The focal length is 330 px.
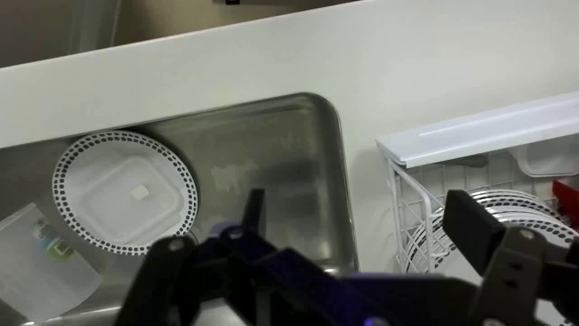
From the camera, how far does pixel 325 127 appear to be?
574mm

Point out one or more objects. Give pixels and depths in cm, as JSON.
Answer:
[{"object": "rectangular stainless-steel sink", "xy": [280, 136], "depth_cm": 61.3}]

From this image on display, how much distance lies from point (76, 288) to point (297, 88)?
1.894 ft

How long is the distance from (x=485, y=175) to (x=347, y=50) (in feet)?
1.07

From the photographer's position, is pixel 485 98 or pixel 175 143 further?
pixel 175 143

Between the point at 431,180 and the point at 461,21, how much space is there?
0.819ft

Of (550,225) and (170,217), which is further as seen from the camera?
(170,217)

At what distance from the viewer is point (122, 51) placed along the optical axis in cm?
45.5

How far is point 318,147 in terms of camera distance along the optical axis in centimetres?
61.7

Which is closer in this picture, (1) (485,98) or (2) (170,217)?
(1) (485,98)

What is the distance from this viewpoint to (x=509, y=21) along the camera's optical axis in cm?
46.8

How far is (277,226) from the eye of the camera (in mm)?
674

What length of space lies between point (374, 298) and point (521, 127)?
1.342ft

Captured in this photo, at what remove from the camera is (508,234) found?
0.12 m

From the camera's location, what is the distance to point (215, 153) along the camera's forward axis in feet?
2.05

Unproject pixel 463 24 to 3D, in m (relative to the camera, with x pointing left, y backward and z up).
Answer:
(-0.241, -0.466, 0.197)

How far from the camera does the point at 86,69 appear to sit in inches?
18.11

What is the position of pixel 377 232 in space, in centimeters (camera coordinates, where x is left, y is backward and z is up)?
(-14.1, -54.7, -11.1)
